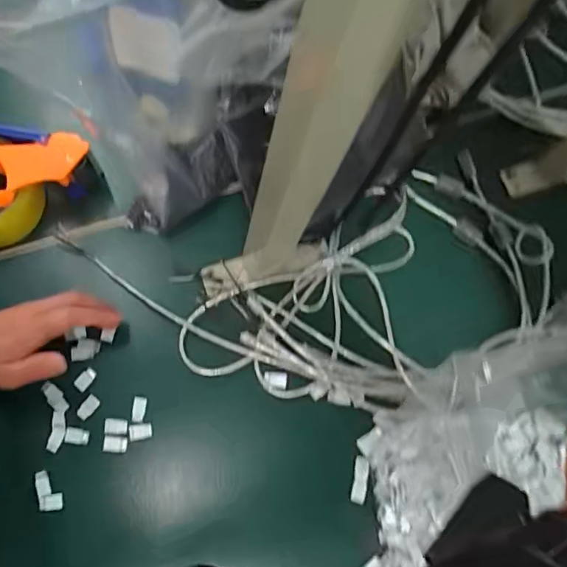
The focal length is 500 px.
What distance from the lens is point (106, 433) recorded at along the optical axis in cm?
43.9

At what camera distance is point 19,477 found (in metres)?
0.413

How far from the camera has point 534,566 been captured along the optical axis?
256mm

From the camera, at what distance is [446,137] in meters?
0.574

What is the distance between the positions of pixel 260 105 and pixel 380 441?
31.1cm

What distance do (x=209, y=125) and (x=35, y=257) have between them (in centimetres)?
21.9

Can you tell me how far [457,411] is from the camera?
1.520 feet

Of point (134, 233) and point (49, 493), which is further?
point (134, 233)

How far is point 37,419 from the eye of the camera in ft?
1.411

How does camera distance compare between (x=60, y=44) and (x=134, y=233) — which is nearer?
(x=60, y=44)

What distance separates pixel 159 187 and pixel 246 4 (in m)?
0.236

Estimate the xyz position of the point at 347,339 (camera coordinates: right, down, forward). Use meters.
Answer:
(0.058, 0.053, 0.486)

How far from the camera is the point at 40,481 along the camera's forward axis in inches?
16.38

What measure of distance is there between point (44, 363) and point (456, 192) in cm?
42.5

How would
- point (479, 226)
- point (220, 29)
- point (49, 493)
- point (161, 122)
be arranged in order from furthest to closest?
point (479, 226) → point (161, 122) → point (49, 493) → point (220, 29)

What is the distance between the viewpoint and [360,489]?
0.466 metres

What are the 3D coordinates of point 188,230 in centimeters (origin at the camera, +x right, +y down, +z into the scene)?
(-9.8, -5.4, 50.6)

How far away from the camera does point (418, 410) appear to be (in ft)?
1.539

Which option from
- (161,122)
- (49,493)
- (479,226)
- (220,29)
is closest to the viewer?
(220,29)

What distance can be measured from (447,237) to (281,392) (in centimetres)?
23.7

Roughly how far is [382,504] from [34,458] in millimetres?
312

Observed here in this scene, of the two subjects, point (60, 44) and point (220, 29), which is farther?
point (60, 44)

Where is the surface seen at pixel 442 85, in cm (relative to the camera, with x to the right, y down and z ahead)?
(15.2, -19.4, 53.5)
